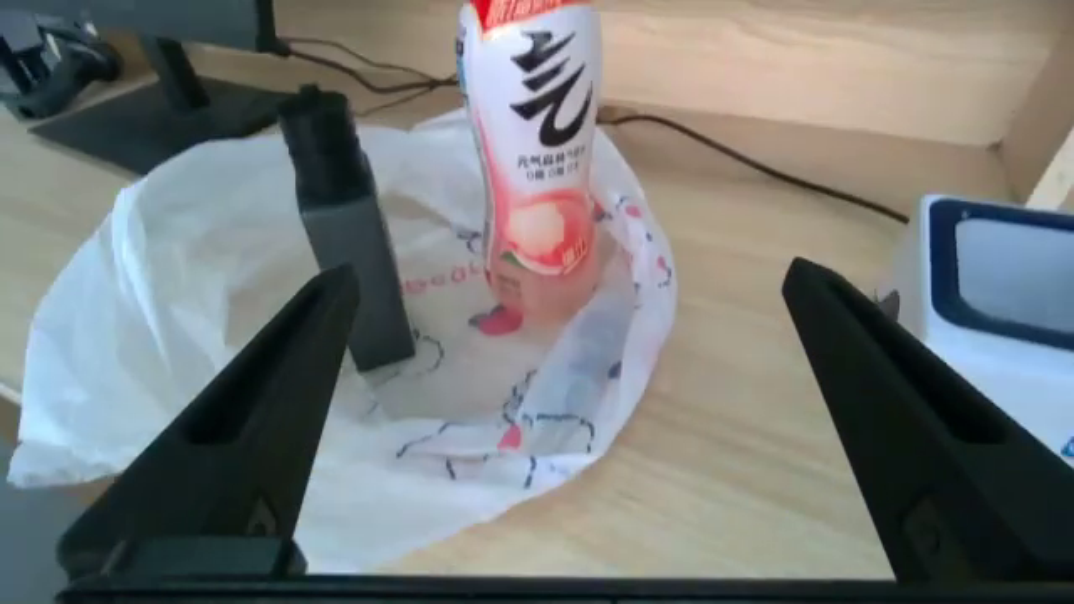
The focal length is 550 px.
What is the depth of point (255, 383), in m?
0.087
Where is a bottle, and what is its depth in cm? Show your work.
Position in the image: (344, 225)
Opposite edges: (310, 235), (381, 216)
Apparent size = √((381 - 310)² + (235 - 216)²) = 73 px
Physical size ≈ 3.2 cm
Distance = focal length · physical size / apparent size = 550 · 3.2 / 73 = 24.1 cm
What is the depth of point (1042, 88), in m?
0.408
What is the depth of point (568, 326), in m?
0.302
